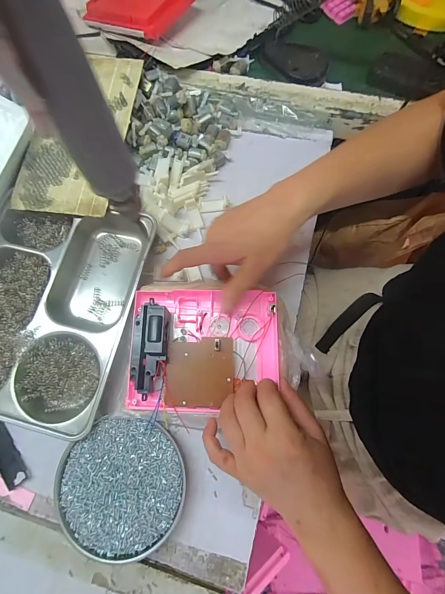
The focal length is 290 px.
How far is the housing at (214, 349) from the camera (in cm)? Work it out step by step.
Endpoints: (130, 349), (281, 349)
Real size ~ 16.2 cm
Size in the image = 281 - 130 = 151 px
Distance = focal length * real size / size in the image = 290 * 16.2 / 151 = 31.1 cm
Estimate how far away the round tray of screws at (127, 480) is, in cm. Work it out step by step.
Endpoints: (120, 415), (120, 563)
Real size ~ 15.8 cm
Size in the image = 563 - 415 = 148 px
Distance = focal length * real size / size in the image = 290 * 15.8 / 148 = 31.0 cm
